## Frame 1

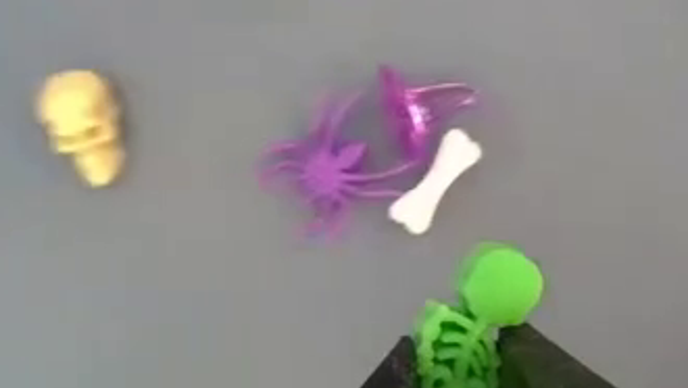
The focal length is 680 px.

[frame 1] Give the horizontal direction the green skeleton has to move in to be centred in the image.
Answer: Left
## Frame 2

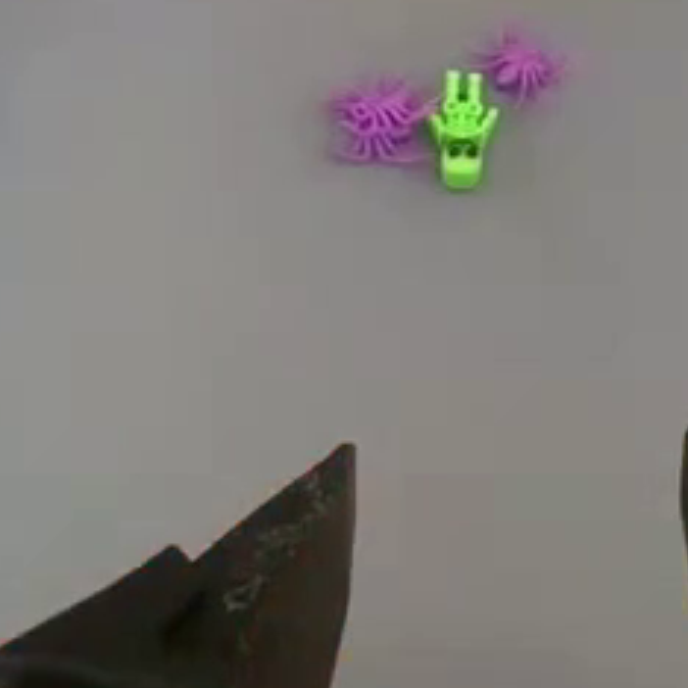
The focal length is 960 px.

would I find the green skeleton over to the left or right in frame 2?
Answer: Right
